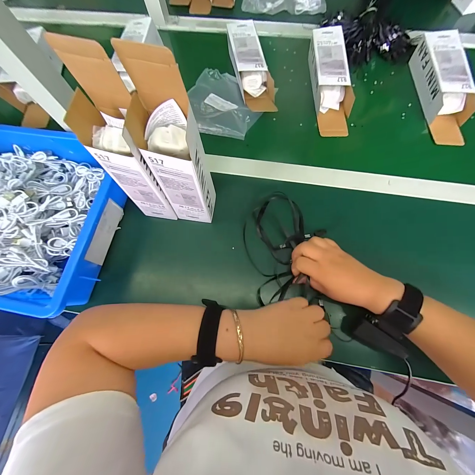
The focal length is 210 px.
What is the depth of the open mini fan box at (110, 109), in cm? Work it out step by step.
Edges: (76, 36), (146, 215)
True size ≈ 25.5 cm
Size in the image = √((146 − 76)² + (215 − 36)²) = 192 px
Distance from the camera = focal length × true size / size in the image = 210 × 25.5 / 192 = 27.9 cm
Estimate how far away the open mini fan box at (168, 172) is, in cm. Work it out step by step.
Edges: (134, 41), (190, 220)
True size ≈ 25.7 cm
Size in the image = √((190 − 134)² + (220 − 41)²) = 188 px
Distance from the camera = focal length × true size / size in the image = 210 × 25.7 / 188 = 28.7 cm
